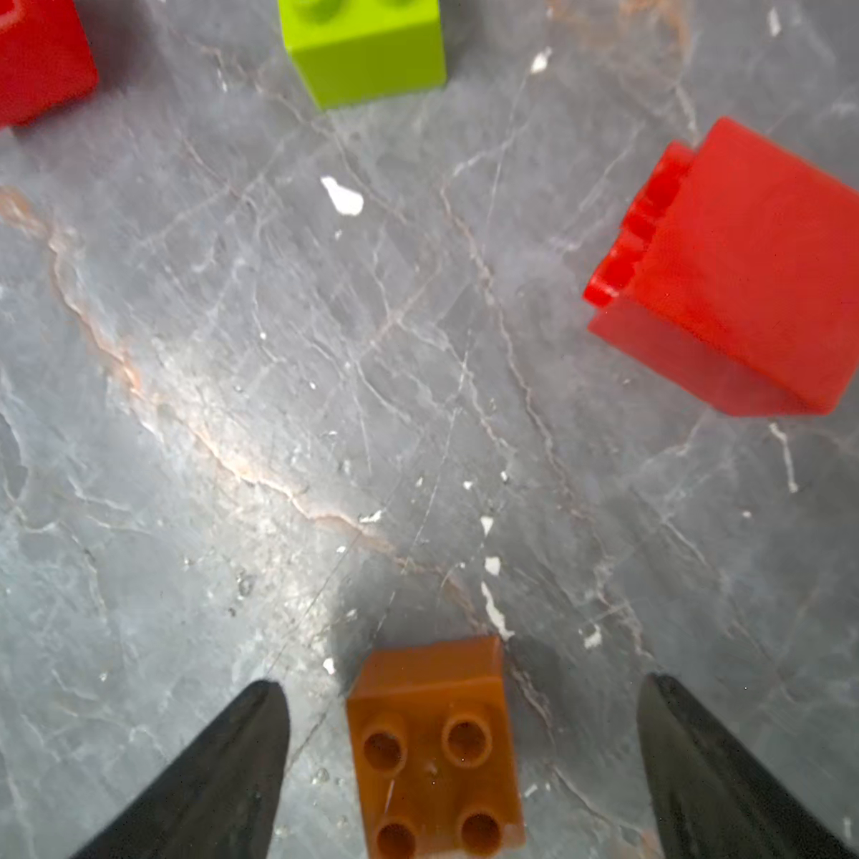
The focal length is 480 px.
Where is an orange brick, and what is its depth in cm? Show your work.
Position in the image: (425, 705)
Edge pixels: (354, 762), (512, 743)
Size in pixels = √((512 - 354)² + (762 - 743)²) = 159 px
Actual size ≈ 3.1 cm
Distance = focal length × actual size / size in pixels = 480 × 3.1 / 159 = 9.4 cm
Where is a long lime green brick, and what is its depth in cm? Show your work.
Position in the image: (363, 49)
Edge pixels: (290, 55), (441, 38)
Size in pixels = √((441 - 290)² + (55 - 38)²) = 152 px
Actual size ≈ 3.1 cm
Distance = focal length × actual size / size in pixels = 480 × 3.1 / 152 = 9.8 cm
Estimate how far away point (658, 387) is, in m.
0.110
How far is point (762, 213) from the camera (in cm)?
7.9
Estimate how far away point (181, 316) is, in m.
0.117
